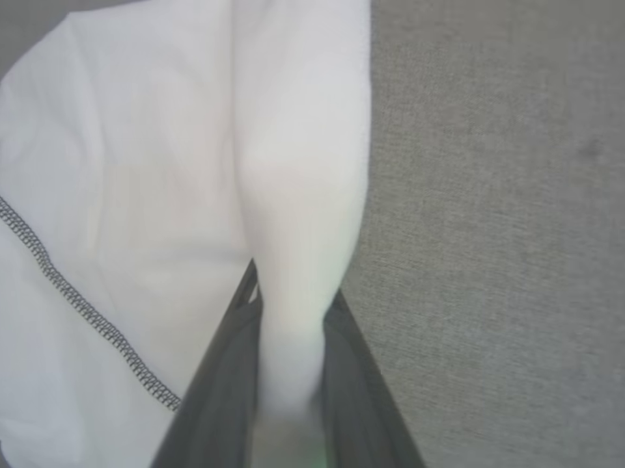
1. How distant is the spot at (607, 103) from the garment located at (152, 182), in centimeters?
23.2 cm or so.
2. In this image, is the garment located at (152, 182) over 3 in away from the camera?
Yep.
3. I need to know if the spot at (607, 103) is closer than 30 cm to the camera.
Yep.
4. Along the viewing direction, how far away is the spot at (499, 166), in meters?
I'd say 0.169 m.
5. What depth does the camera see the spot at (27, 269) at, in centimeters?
It's 13.4 cm away.
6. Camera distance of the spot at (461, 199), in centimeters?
It's 16.5 cm away.
